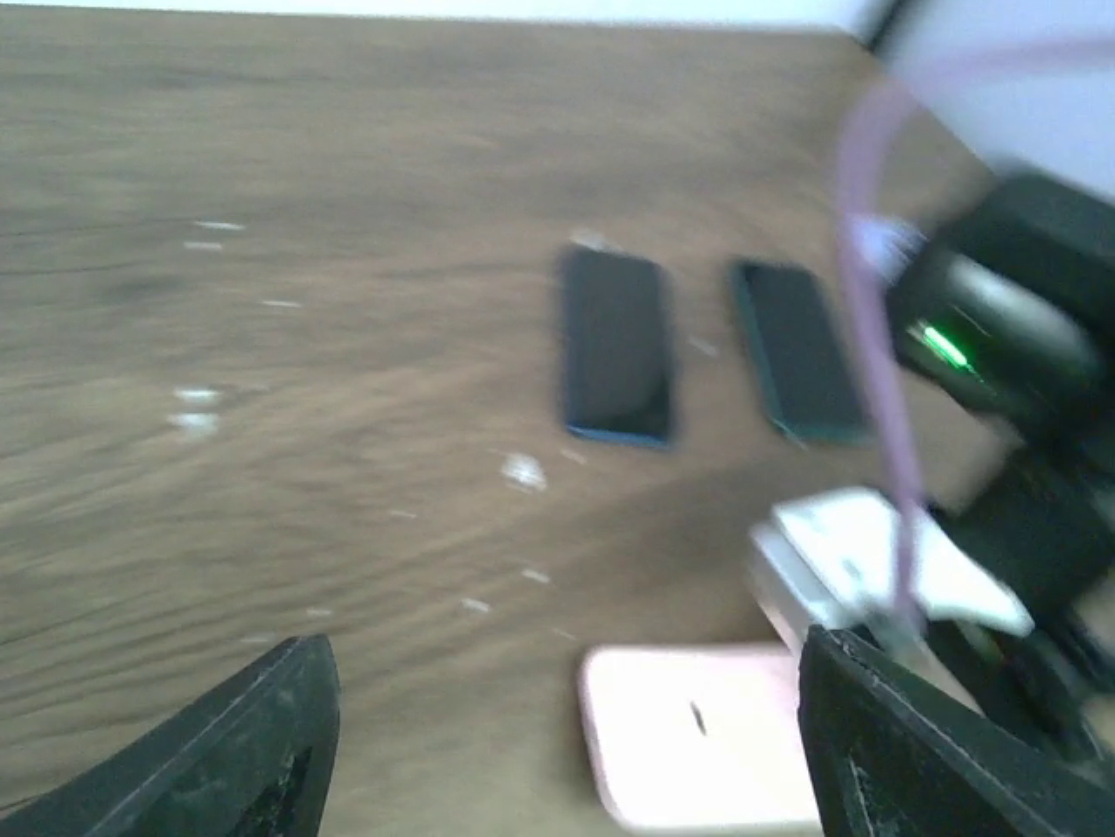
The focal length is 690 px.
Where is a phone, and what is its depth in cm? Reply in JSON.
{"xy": [617, 374], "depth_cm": 40.1}
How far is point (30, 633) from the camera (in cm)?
26.5
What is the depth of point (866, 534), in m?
0.24
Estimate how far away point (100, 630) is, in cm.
27.1
